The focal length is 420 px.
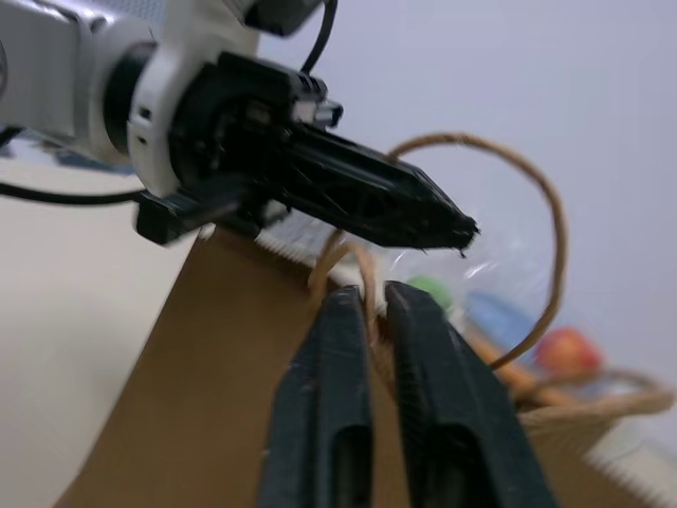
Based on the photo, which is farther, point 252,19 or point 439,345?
point 252,19

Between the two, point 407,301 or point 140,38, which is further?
point 140,38

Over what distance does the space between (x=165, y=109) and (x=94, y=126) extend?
0.034m

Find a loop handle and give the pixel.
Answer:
(465, 139)

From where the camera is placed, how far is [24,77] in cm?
14.0

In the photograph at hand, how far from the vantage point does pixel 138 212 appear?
0.123m

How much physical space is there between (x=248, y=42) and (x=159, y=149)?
54 millimetres

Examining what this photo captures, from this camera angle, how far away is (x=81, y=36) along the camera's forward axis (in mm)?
140

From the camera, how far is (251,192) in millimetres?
144

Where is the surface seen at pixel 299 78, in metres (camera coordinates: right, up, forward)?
(-0.012, 0.061, 0.145)

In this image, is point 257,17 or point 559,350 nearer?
point 257,17

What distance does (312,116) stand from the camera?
0.164 m

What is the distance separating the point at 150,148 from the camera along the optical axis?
0.138 metres

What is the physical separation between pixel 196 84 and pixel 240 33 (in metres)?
0.031

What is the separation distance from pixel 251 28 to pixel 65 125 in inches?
3.01

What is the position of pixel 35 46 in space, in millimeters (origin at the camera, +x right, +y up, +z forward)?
(-99, 69, 138)

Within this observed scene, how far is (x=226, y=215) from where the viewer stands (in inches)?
5.50

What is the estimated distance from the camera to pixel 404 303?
8.3 centimetres
